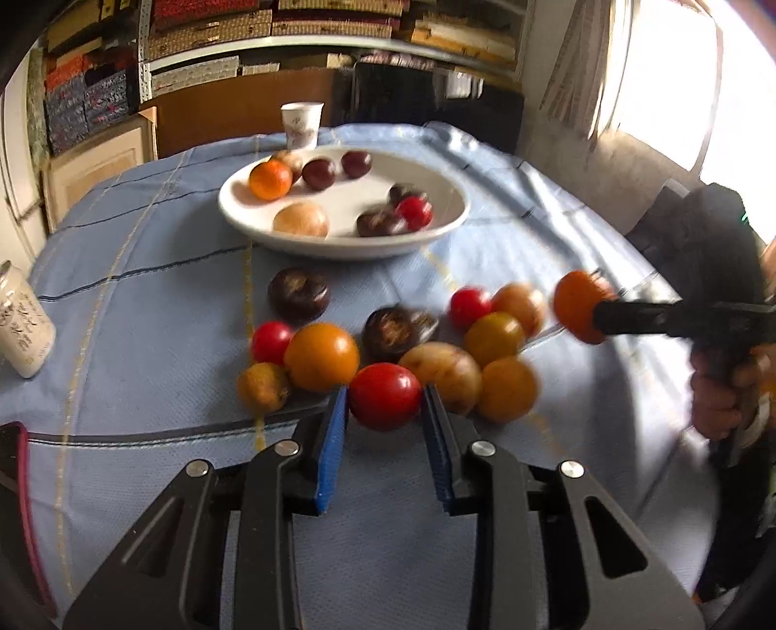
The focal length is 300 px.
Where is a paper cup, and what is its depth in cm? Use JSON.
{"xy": [302, 125], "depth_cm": 41.4}
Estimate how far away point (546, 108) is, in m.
1.135
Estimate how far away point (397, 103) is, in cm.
106.4
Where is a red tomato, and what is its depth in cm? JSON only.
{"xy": [384, 396], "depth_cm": 11.3}
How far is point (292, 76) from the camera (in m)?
0.893
